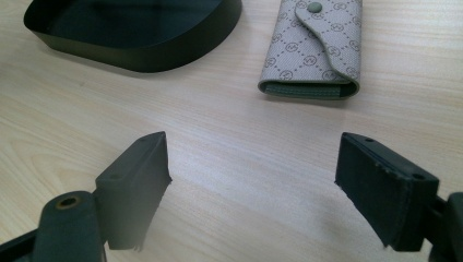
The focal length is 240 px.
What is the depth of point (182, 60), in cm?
21.2
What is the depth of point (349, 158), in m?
0.089
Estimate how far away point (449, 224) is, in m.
0.057
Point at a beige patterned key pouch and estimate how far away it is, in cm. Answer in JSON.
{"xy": [310, 71], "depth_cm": 15.4}
